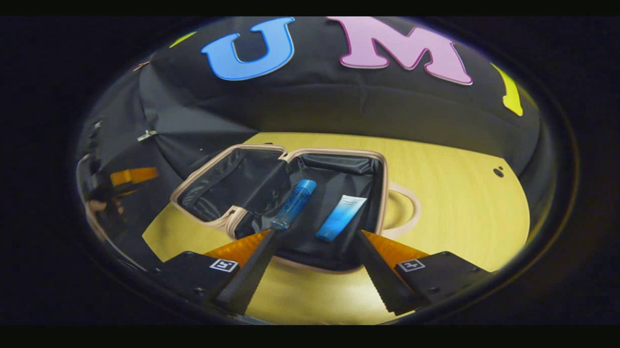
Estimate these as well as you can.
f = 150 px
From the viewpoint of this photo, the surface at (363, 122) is 451 mm away.
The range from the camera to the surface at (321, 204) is 300 mm.
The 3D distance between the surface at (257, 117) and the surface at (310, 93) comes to 264 mm.
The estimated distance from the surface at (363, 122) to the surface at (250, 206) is 428 mm.
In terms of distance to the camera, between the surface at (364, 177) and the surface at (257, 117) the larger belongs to the surface at (257, 117).
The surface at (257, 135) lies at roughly 641 mm from the camera.
